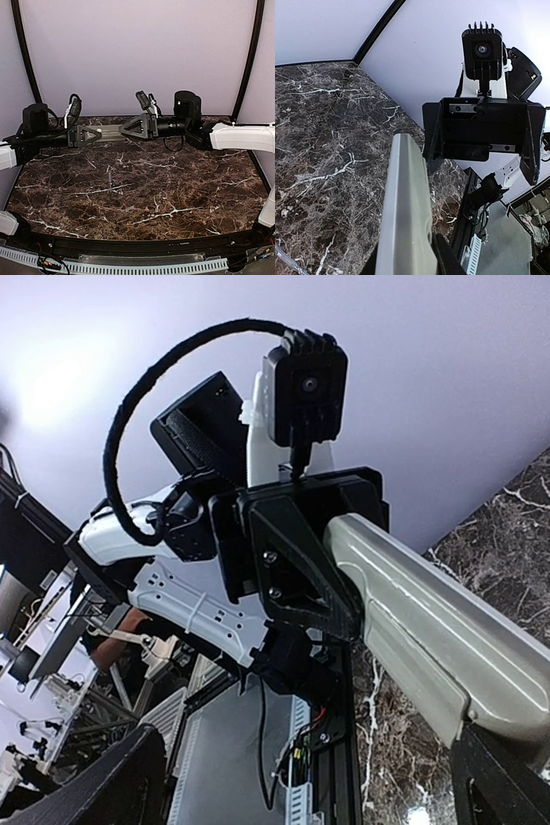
[request] lateral offset of the back cover near (440, 660) from the gripper fingers (cm)?
[reply] 3.7 centimetres to the right.
[request] Along the gripper's axis, how far is the back cover near (440, 660) ahead of the jaws (cm)?
[reply] 1.9 centimetres.
[request] In the eye-in-hand camera, how far vertically is the back cover near (440, 660) from the gripper's approach line (cm)?
[reply] 1.4 centimetres up.
